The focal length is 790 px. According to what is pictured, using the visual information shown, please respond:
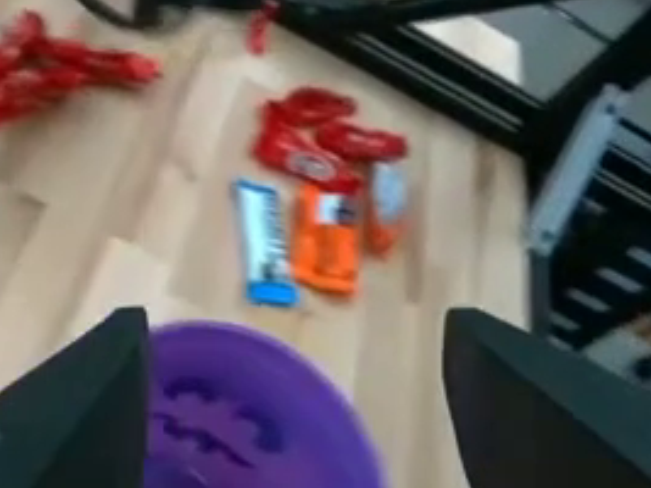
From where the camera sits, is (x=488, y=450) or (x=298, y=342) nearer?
(x=488, y=450)

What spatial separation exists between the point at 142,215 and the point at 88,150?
0.189 feet

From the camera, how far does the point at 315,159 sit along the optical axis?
0.586 metres

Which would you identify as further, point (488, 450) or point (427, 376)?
point (427, 376)

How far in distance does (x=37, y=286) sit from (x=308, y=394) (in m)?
0.176

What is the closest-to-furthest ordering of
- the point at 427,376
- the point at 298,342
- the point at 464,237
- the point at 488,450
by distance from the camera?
the point at 488,450 < the point at 298,342 < the point at 427,376 < the point at 464,237

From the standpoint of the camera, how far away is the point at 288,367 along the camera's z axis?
0.355 m

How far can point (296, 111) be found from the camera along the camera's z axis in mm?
604

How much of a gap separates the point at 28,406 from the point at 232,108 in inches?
21.05

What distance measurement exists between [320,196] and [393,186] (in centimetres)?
7.0

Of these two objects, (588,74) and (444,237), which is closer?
(444,237)

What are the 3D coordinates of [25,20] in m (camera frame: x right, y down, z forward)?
(-0.205, -0.153, 0.513)

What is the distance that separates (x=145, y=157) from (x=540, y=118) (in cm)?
38.3

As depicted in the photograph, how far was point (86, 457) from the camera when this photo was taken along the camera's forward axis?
72 mm

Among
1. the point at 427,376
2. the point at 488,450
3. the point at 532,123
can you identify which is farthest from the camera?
the point at 532,123

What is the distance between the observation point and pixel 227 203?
0.540 m

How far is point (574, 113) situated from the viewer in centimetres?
71.8

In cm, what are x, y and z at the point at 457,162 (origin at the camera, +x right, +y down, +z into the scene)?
(11.1, -7.1, 69.9)

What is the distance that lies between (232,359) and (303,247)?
0.649 feet

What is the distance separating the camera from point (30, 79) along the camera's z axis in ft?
1.585

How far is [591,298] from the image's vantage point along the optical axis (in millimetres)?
873

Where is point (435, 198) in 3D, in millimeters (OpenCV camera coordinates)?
(87, -37, 657)

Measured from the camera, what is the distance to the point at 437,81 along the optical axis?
0.721m
